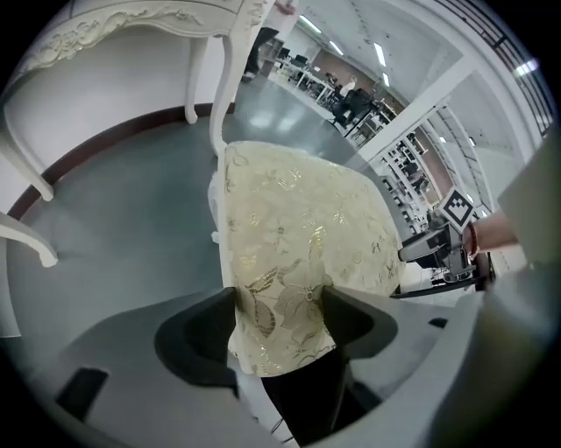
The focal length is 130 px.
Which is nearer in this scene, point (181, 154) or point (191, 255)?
point (191, 255)

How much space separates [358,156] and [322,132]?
0.700m

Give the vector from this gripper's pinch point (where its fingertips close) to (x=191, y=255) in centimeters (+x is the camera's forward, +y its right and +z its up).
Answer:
(29.5, -31.5, -5.9)

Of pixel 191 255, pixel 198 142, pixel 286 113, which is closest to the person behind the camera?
pixel 191 255

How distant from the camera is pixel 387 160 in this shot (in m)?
1.722

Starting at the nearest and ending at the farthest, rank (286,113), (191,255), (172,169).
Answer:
(191,255) < (172,169) < (286,113)

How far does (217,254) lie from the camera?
0.448 metres

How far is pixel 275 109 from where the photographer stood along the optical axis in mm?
1182

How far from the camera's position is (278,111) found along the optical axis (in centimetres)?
118.4

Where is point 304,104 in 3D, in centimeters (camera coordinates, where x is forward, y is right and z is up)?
(180.2, 43.9, 208.1)

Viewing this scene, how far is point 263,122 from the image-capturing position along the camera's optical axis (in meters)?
0.943

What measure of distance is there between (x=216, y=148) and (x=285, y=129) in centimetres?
76.8

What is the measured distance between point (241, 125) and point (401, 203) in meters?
2.628

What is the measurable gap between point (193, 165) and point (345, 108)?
2.841m

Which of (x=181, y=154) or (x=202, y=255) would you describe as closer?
(x=202, y=255)

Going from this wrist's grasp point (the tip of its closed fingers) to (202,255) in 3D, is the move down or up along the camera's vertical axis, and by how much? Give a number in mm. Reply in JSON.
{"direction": "down", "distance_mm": 61}

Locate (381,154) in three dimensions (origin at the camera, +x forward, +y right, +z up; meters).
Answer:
(1.609, 1.599, 1.089)

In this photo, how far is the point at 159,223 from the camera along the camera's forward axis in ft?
1.273

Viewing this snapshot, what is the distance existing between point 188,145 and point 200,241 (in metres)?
0.532

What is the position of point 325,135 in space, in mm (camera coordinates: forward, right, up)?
(1442, 590, 1135)

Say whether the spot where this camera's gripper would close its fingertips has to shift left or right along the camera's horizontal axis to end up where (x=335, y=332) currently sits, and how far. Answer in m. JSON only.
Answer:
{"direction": "right", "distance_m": 0.026}

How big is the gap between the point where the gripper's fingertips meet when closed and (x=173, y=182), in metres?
0.627

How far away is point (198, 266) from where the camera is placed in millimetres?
403

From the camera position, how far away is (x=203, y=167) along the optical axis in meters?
0.555

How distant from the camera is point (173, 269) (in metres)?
0.363

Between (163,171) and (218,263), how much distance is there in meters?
0.490
